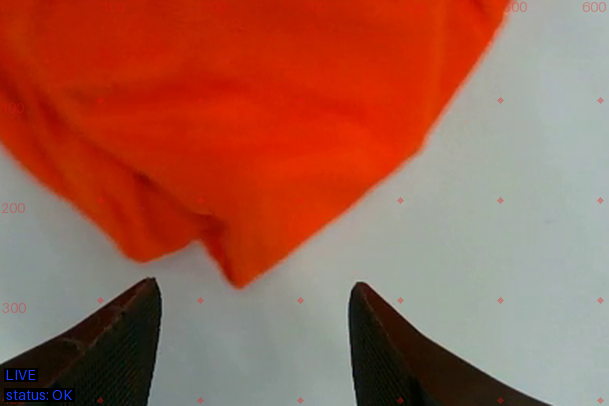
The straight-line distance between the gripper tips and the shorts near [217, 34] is 11 centimetres.
